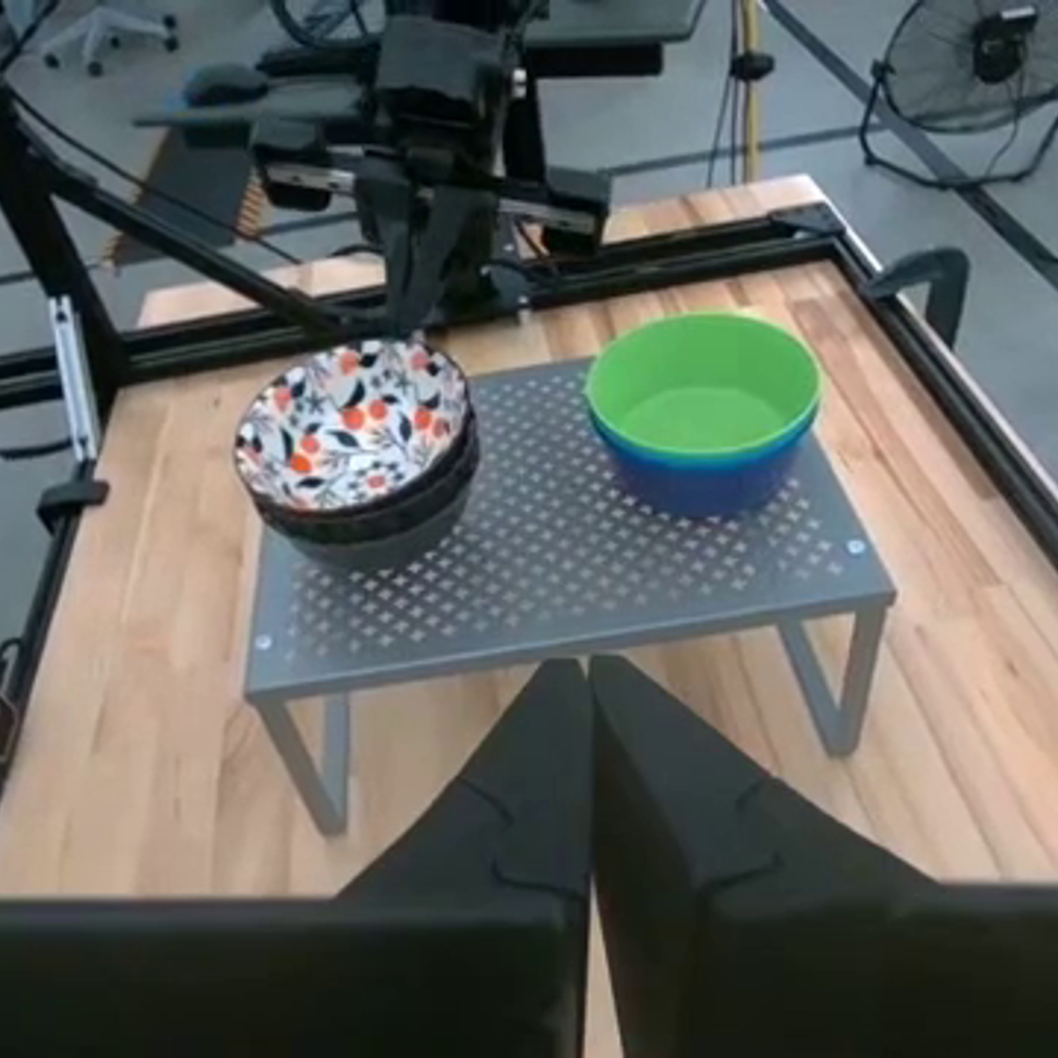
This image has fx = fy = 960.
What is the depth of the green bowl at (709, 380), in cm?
48.8
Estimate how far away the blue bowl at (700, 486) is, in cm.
47.7
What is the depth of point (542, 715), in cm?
8.7
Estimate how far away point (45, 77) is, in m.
3.954
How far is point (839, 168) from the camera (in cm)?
279.2
